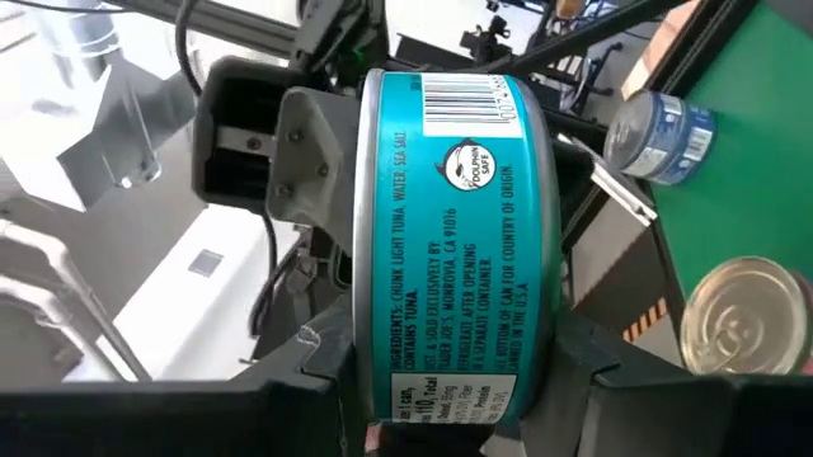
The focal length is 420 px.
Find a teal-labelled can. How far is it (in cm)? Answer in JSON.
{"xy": [459, 254], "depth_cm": 7.2}
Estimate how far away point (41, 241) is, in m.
2.520
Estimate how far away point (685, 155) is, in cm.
39.0
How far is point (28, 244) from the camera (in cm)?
250.3
